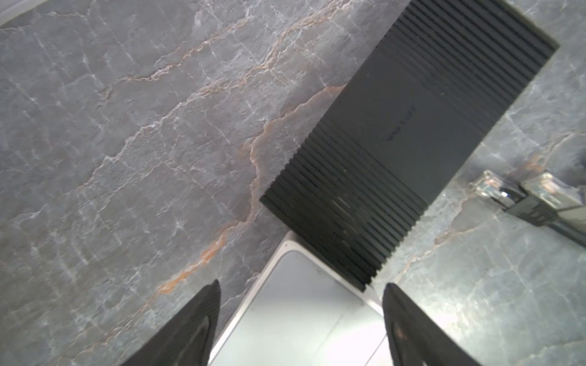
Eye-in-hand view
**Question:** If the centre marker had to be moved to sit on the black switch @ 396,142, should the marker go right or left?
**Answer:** right

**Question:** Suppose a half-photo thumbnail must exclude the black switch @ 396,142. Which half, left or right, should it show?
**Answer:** left

